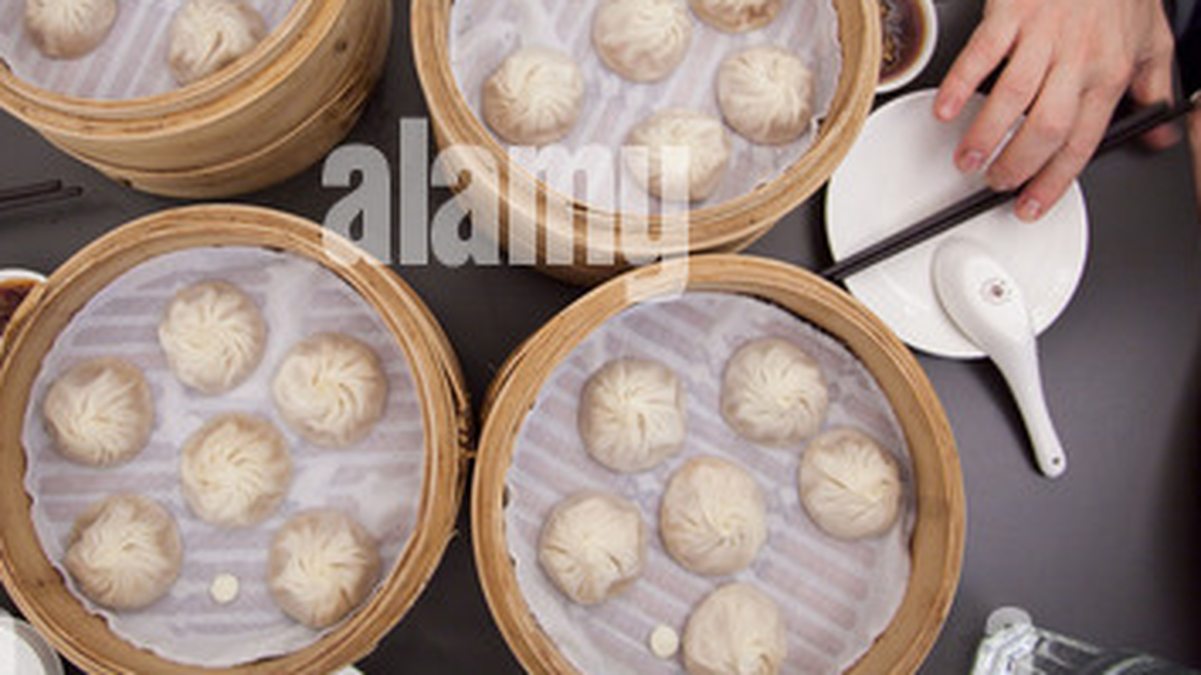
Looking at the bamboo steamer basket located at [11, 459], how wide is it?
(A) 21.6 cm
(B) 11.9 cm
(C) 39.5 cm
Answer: (A) 21.6 cm
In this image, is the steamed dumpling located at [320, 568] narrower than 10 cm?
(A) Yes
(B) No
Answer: (A) Yes
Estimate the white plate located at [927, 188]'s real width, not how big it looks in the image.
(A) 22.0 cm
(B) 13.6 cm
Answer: (B) 13.6 cm
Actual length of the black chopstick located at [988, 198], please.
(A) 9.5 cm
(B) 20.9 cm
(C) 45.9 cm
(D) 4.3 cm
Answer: (B) 20.9 cm
